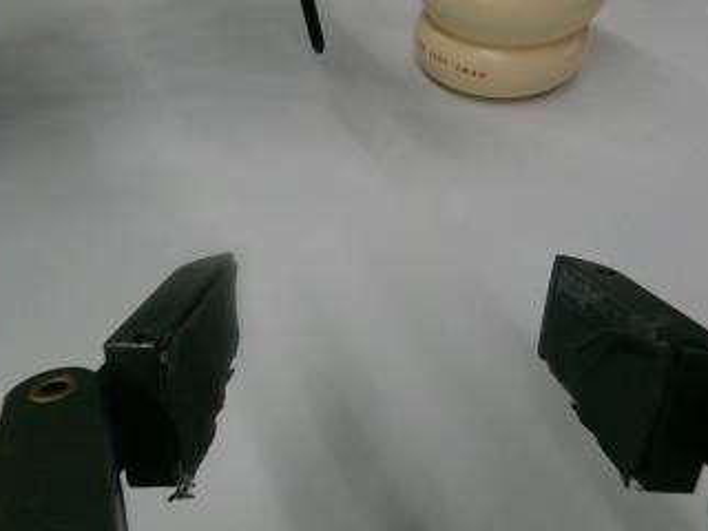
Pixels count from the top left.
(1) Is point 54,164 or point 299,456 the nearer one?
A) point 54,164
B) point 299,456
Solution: B
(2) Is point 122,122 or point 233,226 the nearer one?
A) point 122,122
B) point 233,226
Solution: B
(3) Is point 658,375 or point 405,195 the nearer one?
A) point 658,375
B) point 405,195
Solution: A
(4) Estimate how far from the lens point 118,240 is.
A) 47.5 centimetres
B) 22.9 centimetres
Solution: B
